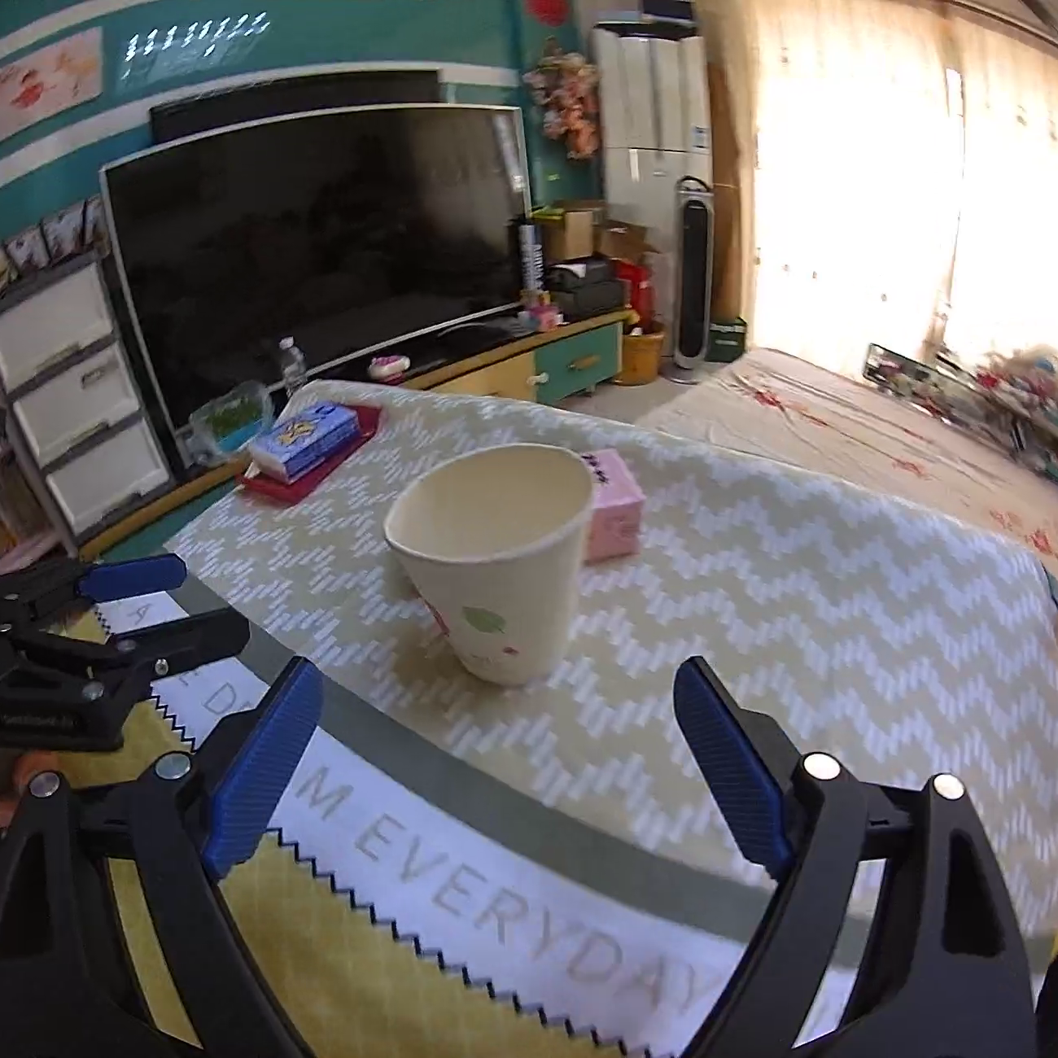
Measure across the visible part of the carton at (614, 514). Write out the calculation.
Actual size ≈ 6.2 cm
Opposite edges: (611, 448), (617, 557)
Apparent size = √((617 - 611)² + (557 - 448)²) = 109 px
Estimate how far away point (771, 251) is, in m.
2.02
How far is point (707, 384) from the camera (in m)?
1.73
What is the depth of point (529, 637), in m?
0.19
